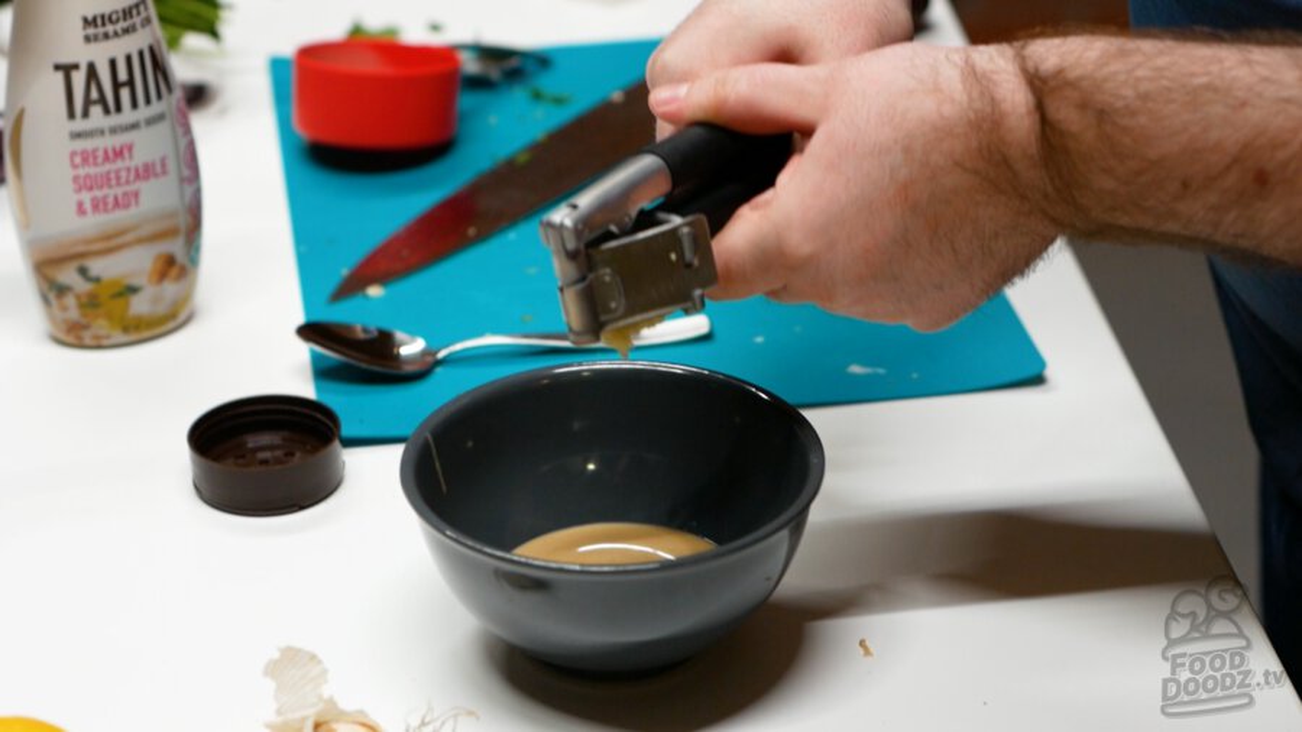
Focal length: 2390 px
the brown plastic lid located at (266, 454) - width: 5 centimetres
width across the gray ceramic bowl located at (614, 478): 13 centimetres
the red silicone container located at (376, 94) major axis length: 7 centimetres
the brown plastic lid located at (266, 454) depth value: 85 centimetres
larger camera distance the chef's knife located at (512, 190) or the gray ceramic bowl located at (614, 478): the chef's knife
